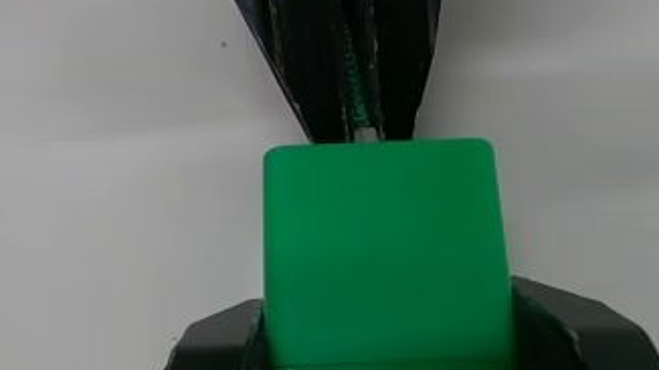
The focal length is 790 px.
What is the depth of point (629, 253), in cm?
10.8
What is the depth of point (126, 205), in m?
0.12
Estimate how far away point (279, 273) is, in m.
0.09
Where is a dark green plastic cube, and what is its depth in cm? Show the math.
Pixel: (385, 255)
Edge pixels: (266, 272), (506, 261)
Size in the image = √((506 − 266)² + (272 − 261)²) = 240 px
Real size ≈ 2.6 cm
Depth = focal length × real size ÷ size in the image = 790 × 2.6 ÷ 240 = 8.6 cm
